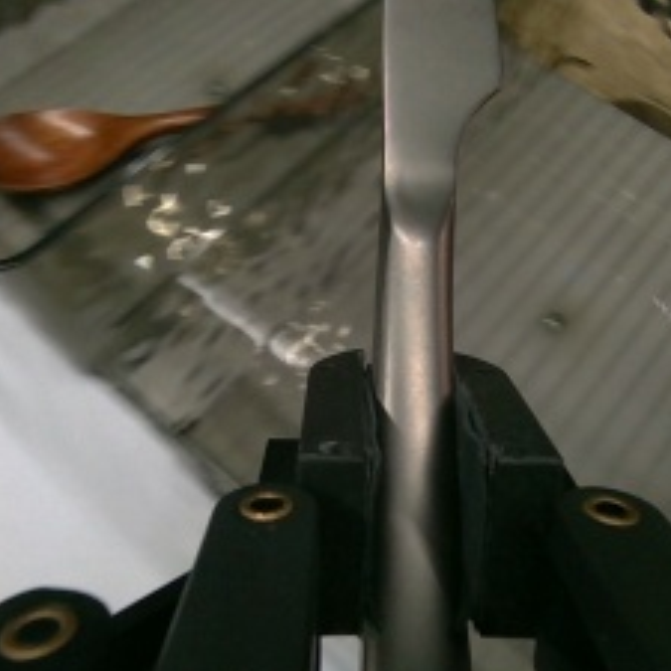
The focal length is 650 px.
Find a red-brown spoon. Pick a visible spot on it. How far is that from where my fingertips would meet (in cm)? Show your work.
Where the fingertips would meet: pixel (387, 392), depth ≈ 11.2 cm
Red-brown spoon: pixel (73, 141), depth ≈ 25.8 cm
Ahead = object depth - fingertip depth = 25.8 - 11.2 = 14.6 cm
Right of the fingertips ≈ -11.4 cm
Down from the fingertips ≈ -9.2 cm
Straight-line distance = √(ahead² + right² + down²) = √(14.6² + (-11.4)² + (-9.2)²) = 20.7 cm
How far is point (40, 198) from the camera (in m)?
0.27
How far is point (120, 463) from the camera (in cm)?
21.9
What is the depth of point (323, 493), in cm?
7.6
